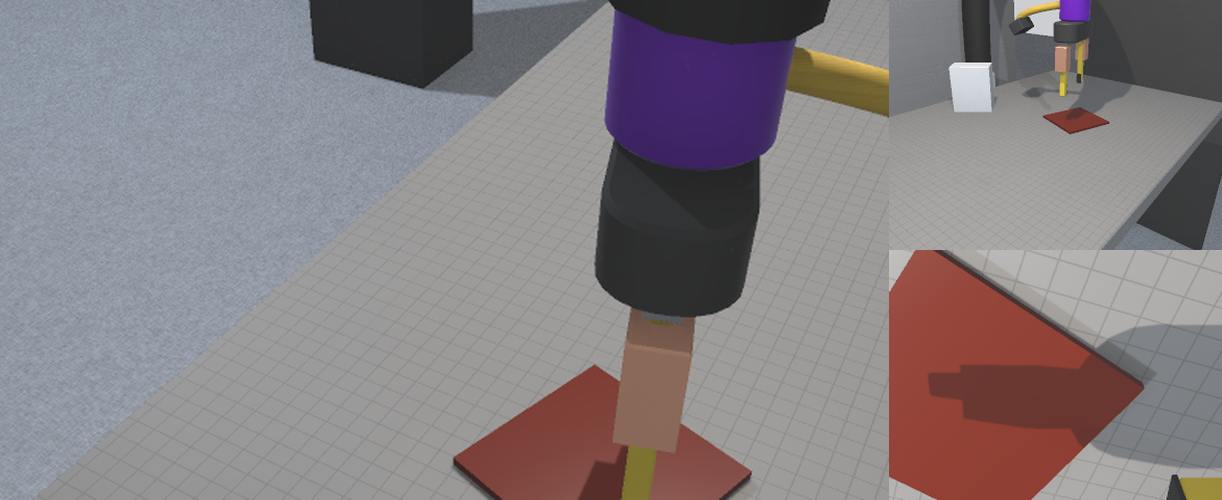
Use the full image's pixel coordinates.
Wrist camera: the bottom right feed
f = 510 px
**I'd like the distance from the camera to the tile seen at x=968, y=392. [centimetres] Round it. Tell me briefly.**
From the viewpoint of this photo, the tile seen at x=968, y=392 is 20 centimetres away.

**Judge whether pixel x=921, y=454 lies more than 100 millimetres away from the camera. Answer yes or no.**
Yes

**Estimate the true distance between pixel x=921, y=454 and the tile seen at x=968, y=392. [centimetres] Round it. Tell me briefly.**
Taking depth into account, pixel x=921, y=454 and the tile seen at x=968, y=392 are 4 centimetres apart.

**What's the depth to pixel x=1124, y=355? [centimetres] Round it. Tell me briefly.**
The camera sees pixel x=1124, y=355 at a depth of 20 centimetres.

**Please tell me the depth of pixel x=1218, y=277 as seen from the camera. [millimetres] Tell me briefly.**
From where the picture was taken, pixel x=1218, y=277 is about 182 millimetres away.

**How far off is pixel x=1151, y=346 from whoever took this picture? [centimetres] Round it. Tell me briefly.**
From the viewpoint of this photo, pixel x=1151, y=346 is 19 centimetres away.

